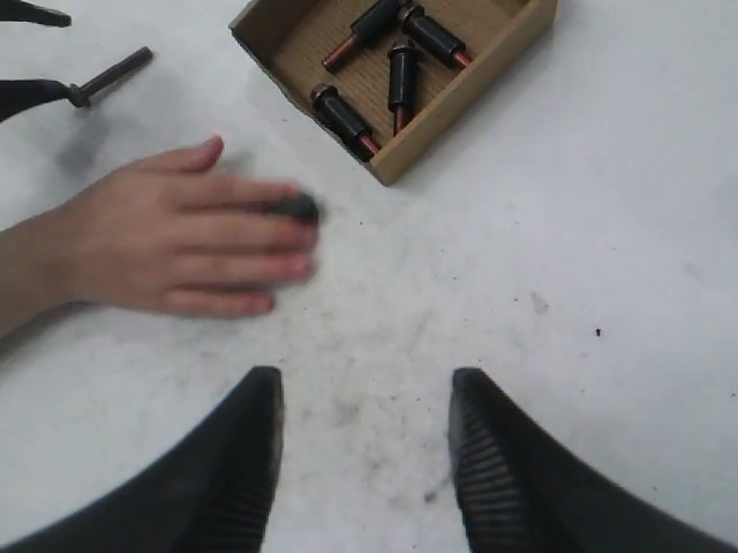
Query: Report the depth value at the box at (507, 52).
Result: 0.349 m.
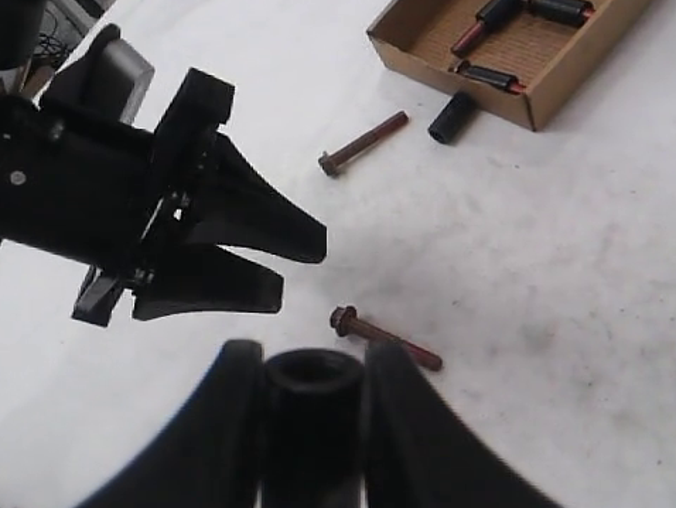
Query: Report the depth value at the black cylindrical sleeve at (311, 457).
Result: 0.107 m.
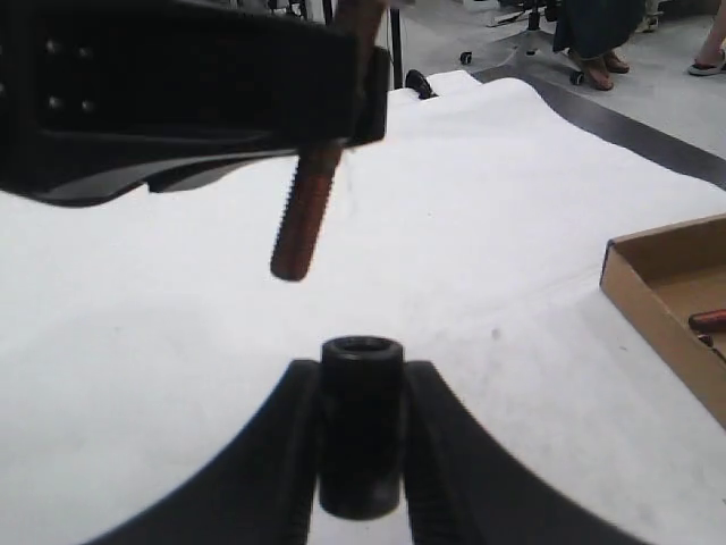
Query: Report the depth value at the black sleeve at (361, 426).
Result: 0.105 m.
